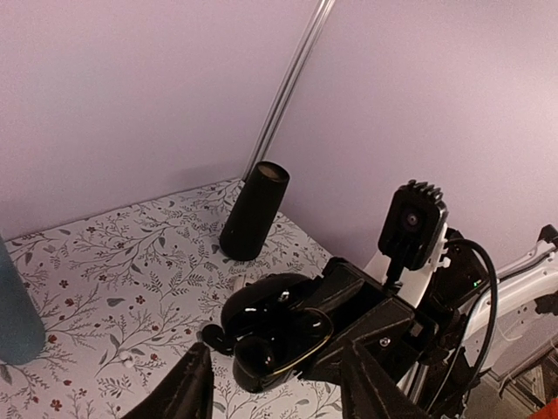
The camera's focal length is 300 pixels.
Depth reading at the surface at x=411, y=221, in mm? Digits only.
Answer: 173
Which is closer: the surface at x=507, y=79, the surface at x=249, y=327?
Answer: surface at x=249, y=327
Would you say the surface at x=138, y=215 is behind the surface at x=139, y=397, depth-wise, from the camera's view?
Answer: yes
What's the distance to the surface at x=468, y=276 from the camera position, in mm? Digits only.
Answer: 219
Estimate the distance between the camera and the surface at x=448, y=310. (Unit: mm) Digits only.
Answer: 235
